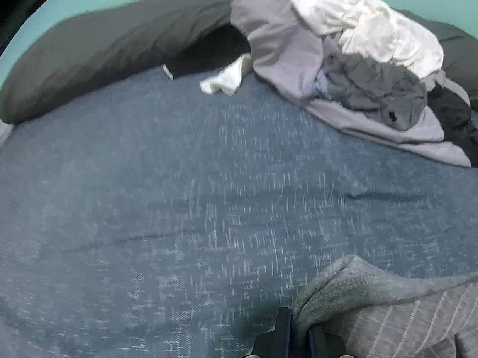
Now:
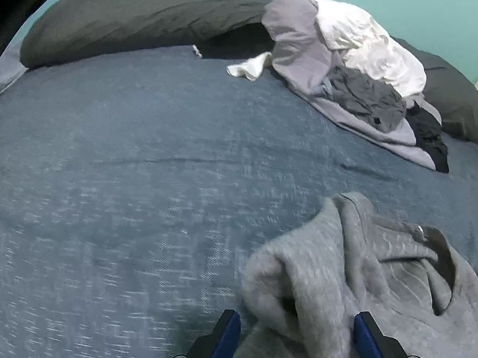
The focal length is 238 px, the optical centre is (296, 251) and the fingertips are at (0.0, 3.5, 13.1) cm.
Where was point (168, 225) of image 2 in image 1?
[132, 328]
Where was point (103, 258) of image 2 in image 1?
out of view
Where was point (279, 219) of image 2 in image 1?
[254, 308]
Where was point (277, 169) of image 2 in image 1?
[253, 227]
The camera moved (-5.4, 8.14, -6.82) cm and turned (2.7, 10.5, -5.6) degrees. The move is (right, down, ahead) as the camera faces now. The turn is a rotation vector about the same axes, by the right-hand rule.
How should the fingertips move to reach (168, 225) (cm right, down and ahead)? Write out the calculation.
Match in image 1: (132, 328)
Lens distortion: too large to triangulate
Depth by eye ~ 19.3 cm
Right of the camera ~ -11.7 cm
Down from the camera ~ -2.3 cm
From the fingertips = (right, down, depth) - fingertips = (-11.7, -2.3, 19.3) - (0.0, 3.5, 13.1) = (-11.7, -5.8, 6.2) cm
Is that point where the fingertips would close? no
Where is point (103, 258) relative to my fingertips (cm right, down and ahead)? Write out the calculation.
Match in image 1: out of view, so can't triangulate
Depth by eye ~ 15.4 cm
Right of the camera ~ -16.6 cm
Down from the camera ~ 0.6 cm
From the fingertips = (right, down, depth) - fingertips = (-16.6, 0.6, 15.4) - (0.0, 3.5, 13.1) = (-16.6, -2.9, 2.3) cm
Is that point where the fingertips would close? no
